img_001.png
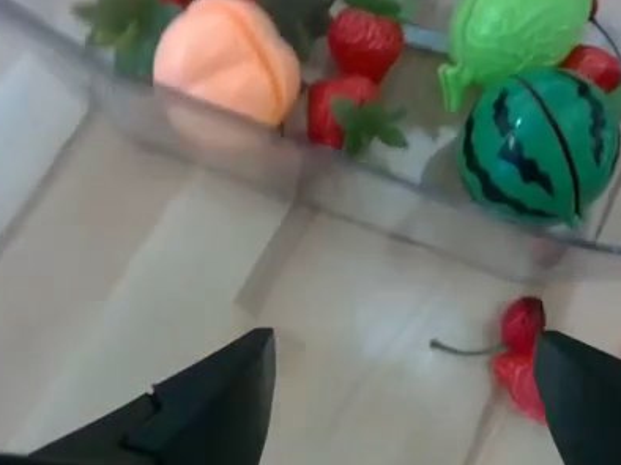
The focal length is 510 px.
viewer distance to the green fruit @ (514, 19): 20.4 cm
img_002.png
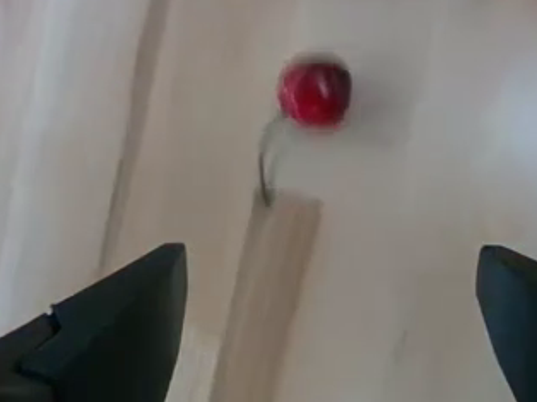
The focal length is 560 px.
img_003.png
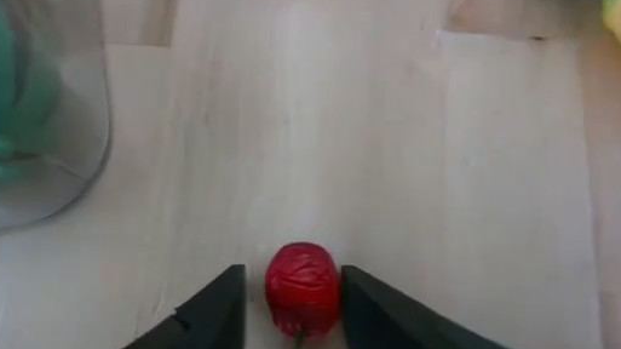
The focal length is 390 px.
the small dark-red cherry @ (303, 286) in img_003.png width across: 1.9 cm
